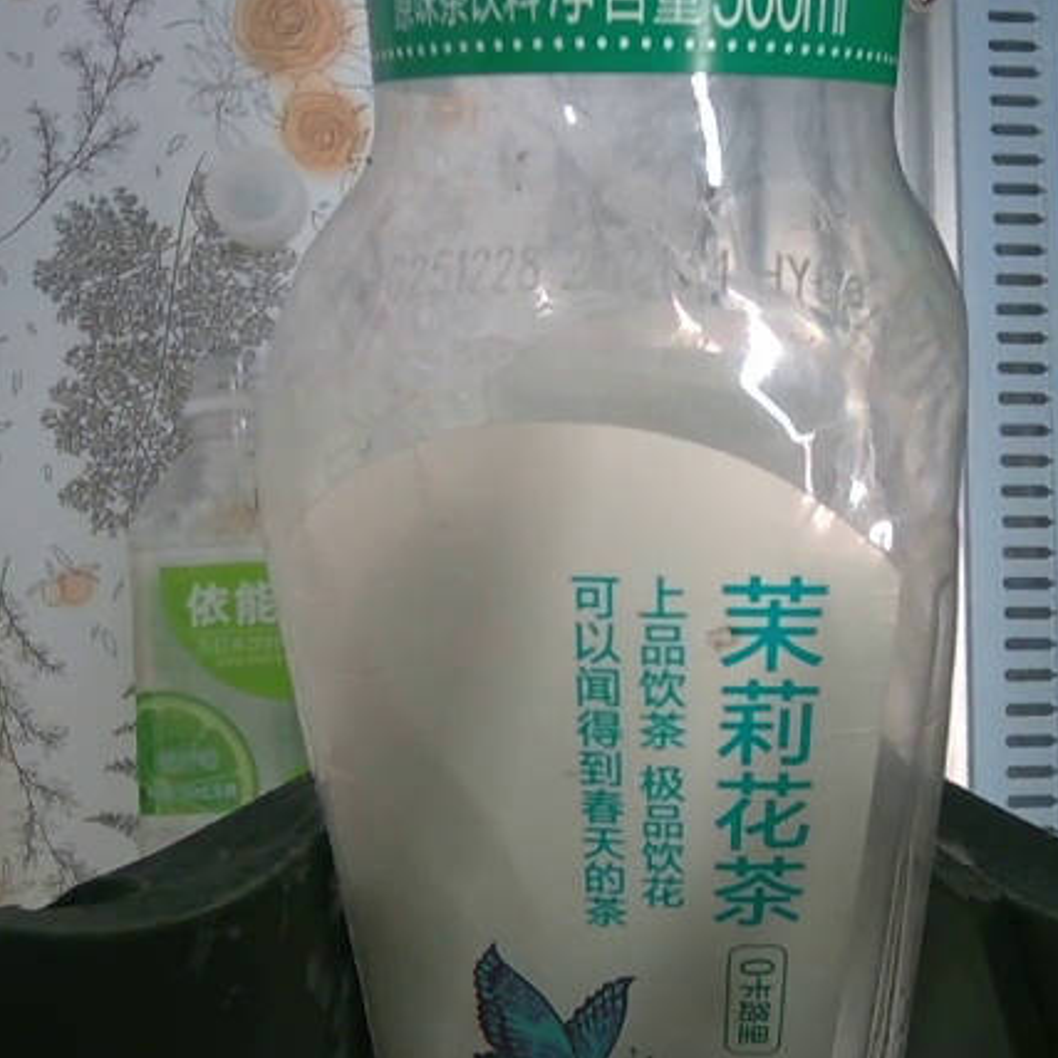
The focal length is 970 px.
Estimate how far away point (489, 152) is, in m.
0.07
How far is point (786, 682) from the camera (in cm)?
6.6
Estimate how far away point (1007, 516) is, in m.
0.35
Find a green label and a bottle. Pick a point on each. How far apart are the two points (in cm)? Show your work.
Green label: at (811, 35), depth ≈ 6.6 cm
Bottle: at (613, 452), depth ≈ 6.2 cm
Gap in the image plane ≈ 3.2 cm
Depth gap = 6.6 − 6.2 = 0.4 cm
Straight-line distance = √(gap in the image plane² + depth gap²) = √(3.2² + 0.4²) = 3.2 cm
